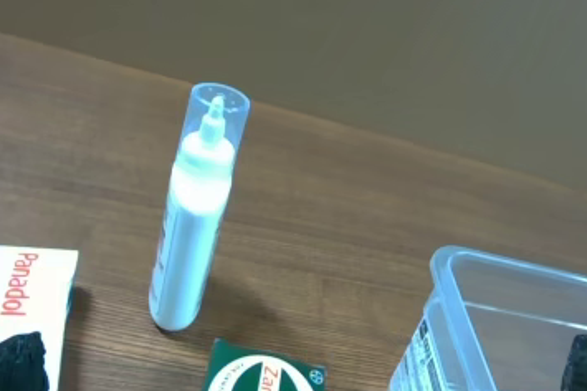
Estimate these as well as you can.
Say right or left: where are the gripper jaws relative to the bottle in the photo?
Right
Will moving the gripper forward by 4 inches overshoot the bottle at the fingertips? Answer yes or no.
No
